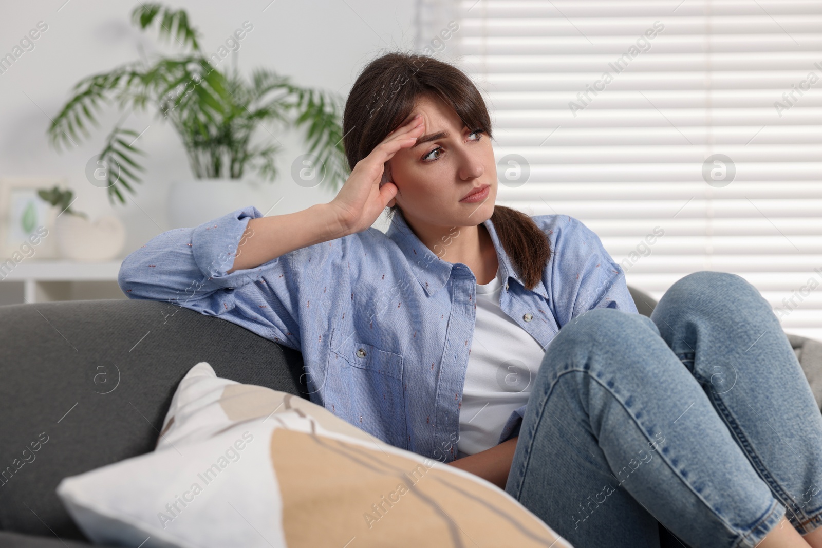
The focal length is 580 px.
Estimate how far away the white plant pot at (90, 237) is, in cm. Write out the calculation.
Edge pixels: (55, 236), (125, 239)
Physical size ≈ 20.9 cm
Apparent size = √((125 - 55)² + (239 - 236)²) = 70 px
Distance from the camera = focal length · physical size / apparent size = 580 · 20.9 / 70 = 173.2 cm
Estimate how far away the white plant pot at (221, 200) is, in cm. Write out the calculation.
Edge pixels: (167, 206), (262, 198)
Physical size ≈ 28.1 cm
Apparent size = √((262 - 167)² + (206 - 198)²) = 95 px
Distance from the camera = focal length · physical size / apparent size = 580 · 28.1 / 95 = 171.6 cm
